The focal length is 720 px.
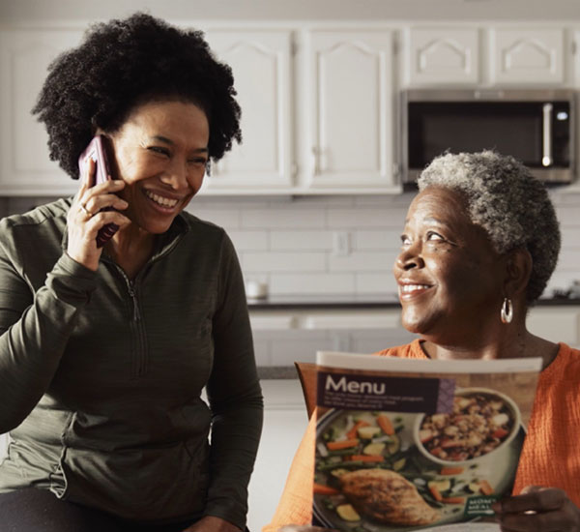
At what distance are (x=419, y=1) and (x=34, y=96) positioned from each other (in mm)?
2023

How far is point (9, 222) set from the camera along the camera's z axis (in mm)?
1135

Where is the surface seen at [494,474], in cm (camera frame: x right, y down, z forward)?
(21, 22, 76)

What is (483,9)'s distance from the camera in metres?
3.70

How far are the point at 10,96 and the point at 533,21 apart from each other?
272cm

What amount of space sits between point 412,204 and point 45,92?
0.65 meters

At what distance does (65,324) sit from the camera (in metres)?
1.01

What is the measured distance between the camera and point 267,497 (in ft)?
5.27

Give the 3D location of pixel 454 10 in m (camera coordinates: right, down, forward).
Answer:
(0.84, -1.30, 3.69)

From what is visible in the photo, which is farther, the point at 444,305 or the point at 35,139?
the point at 35,139

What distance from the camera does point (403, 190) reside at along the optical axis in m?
3.74

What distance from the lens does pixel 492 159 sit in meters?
1.09

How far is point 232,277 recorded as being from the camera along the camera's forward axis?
127 cm

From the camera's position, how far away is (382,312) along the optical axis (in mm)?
3486

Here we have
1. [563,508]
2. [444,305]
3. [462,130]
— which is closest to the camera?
[563,508]

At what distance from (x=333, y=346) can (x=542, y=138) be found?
231 centimetres

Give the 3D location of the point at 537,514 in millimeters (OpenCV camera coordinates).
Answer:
(276, 276, 804)

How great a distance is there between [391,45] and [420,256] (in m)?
2.89

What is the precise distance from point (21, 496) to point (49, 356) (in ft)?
0.74

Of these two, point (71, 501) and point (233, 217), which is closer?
point (71, 501)

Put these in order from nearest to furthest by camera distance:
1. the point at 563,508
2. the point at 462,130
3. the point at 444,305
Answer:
the point at 563,508
the point at 444,305
the point at 462,130

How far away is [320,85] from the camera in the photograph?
3.71 metres

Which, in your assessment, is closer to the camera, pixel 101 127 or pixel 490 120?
pixel 101 127
